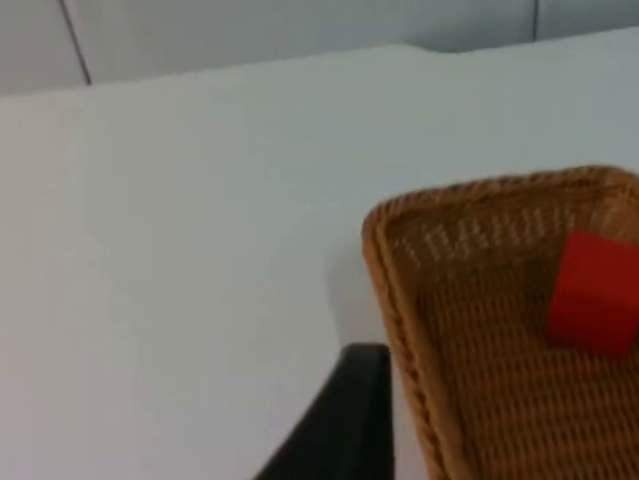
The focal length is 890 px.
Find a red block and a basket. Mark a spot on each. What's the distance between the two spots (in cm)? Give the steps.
Red block: at (603, 283), depth ≈ 50.1 cm
Basket: at (515, 412), depth ≈ 50.1 cm
Offset in the image plane ≈ 8.7 cm
Depth offset = 50.1 - 50.1 = 0.0 cm
Straight-line distance = √(offset in the image plane² + depth offset²) = √(8.7² + 0.0²) = 8.7 cm
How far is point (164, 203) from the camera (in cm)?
65.1
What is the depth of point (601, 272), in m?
0.508
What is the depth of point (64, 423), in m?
0.508
